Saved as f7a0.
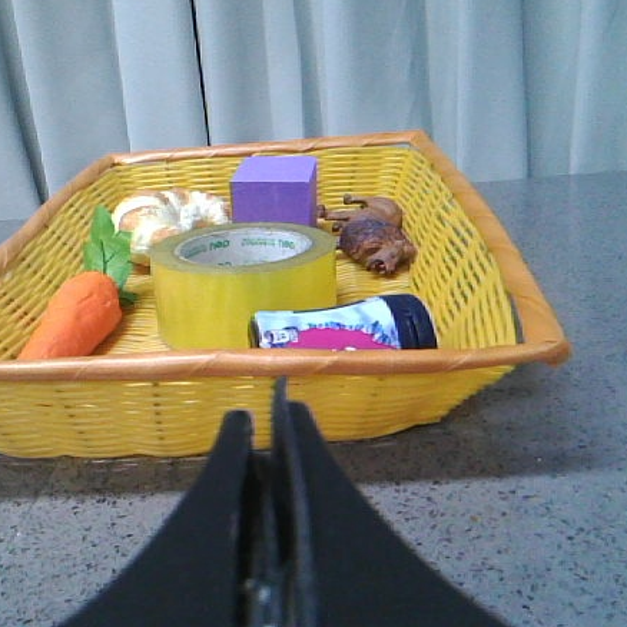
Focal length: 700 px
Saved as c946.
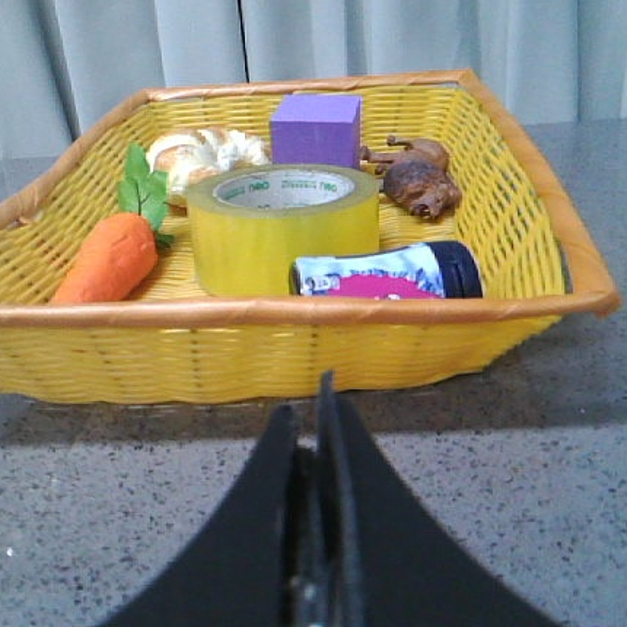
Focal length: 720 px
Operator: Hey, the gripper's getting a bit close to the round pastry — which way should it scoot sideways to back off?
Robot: right
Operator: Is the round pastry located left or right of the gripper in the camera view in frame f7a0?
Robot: left
